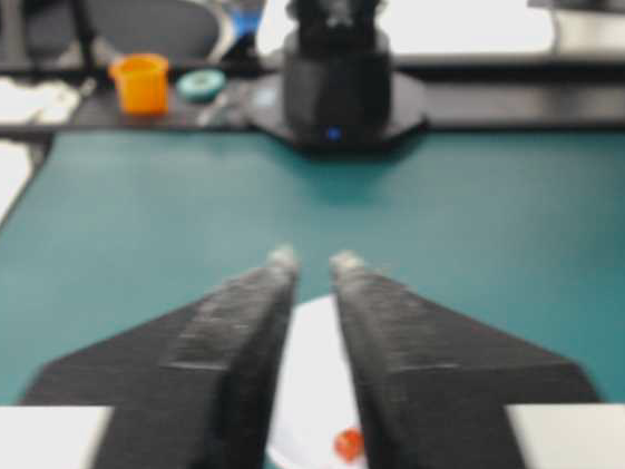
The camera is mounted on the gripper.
* **the bowl at (312, 411) distance from lens:** 18.9 inches
* **the spot at (343, 396) depth:** 19.5 inches
* **the spot at (343, 396) → the bowl at (312, 411) length:** 1.1 inches
* **distance from camera to the spot at (277, 233):** 26.5 inches
* **the spot at (511, 259) distance to camera:** 25.1 inches
